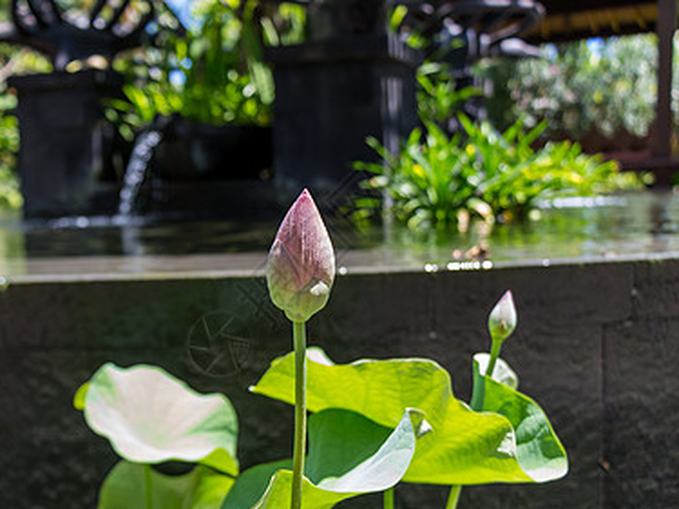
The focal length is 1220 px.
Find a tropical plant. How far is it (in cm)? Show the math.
Position in the image: (478, 174)
Edges: (364, 182), (614, 165)
Size in pixels = √((614 - 364)² + (182 - 165)²) = 251 px
Actual size ≈ 101.9 cm
Depth = focal length · actual size / size in pixels = 1220 · 101.9 / 251 = 495.3 cm
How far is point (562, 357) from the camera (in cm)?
316.1
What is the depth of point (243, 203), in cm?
632.4
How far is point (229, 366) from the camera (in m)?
3.189
